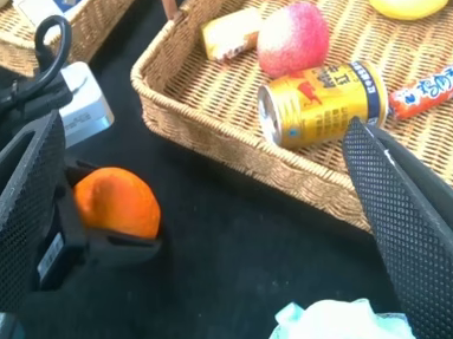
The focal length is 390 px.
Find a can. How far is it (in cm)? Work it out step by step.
Pixel: (312, 99)
Edge pixels: (314, 69), (331, 139)
Apparent size = sqrt((331 - 314)^2 + (139 - 69)^2) = 72 px
Physical size: about 6.2 cm
Distance from the camera = focal length * physical size / apparent size = 390 * 6.2 / 72 = 33.6 cm
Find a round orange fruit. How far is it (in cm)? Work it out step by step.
Pixel: (115, 200)
Edge pixels: (112, 229), (124, 170)
Apparent size = sqrt((124 - 112)^2 + (229 - 170)^2) = 60 px
Physical size: about 4.7 cm
Distance from the camera = focal length * physical size / apparent size = 390 * 4.7 / 60 = 30.6 cm
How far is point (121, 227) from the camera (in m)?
0.282
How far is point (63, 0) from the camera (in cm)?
44.8
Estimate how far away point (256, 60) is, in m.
0.417
